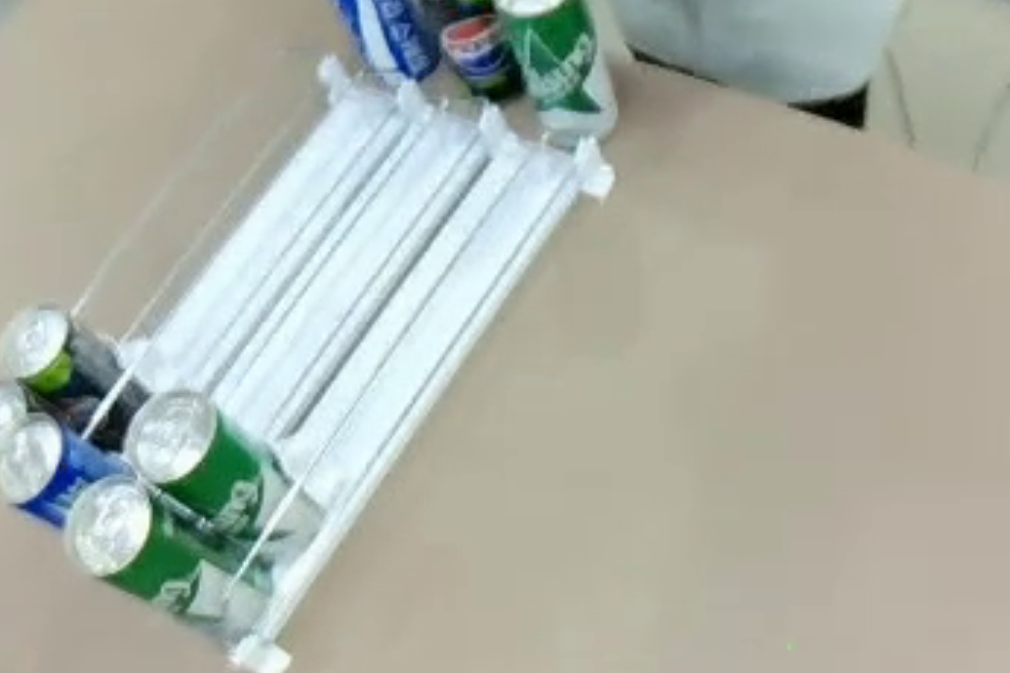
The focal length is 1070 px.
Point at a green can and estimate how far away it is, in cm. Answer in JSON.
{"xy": [215, 469], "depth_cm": 51.7}
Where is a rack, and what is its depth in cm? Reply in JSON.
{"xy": [358, 258], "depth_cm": 69.9}
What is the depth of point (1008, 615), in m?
0.482
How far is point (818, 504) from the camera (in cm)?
54.0
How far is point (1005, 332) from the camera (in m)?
0.544
